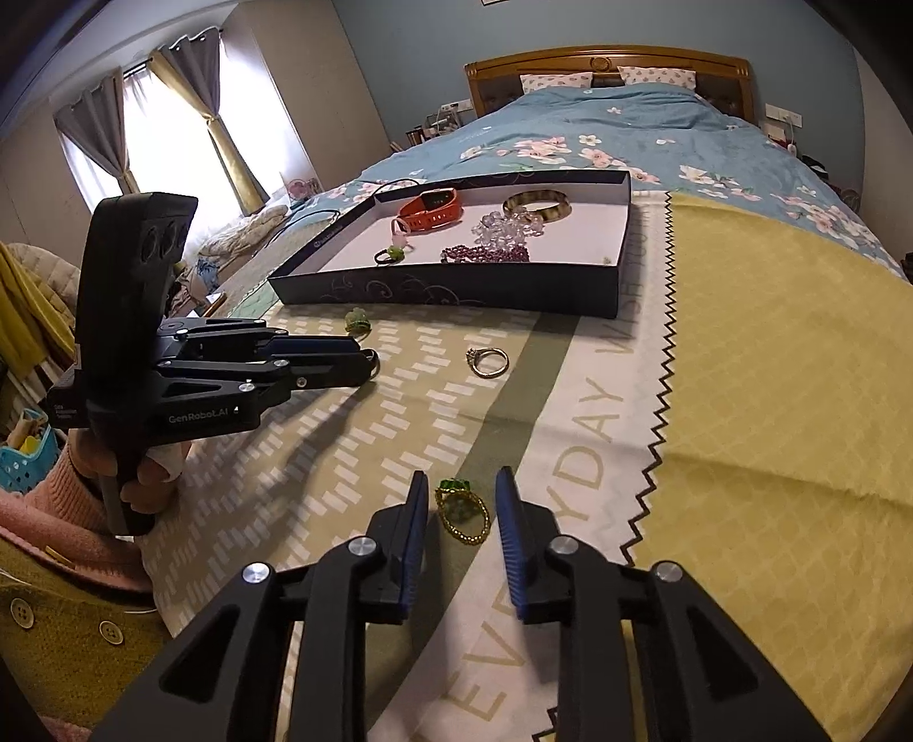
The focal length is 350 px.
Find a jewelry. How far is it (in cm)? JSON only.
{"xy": [451, 488], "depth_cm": 12.7}
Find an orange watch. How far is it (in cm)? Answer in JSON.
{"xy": [445, 212], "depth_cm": 29.7}
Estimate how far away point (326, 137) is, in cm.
193.3
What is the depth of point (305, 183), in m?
2.08
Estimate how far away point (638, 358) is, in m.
0.15
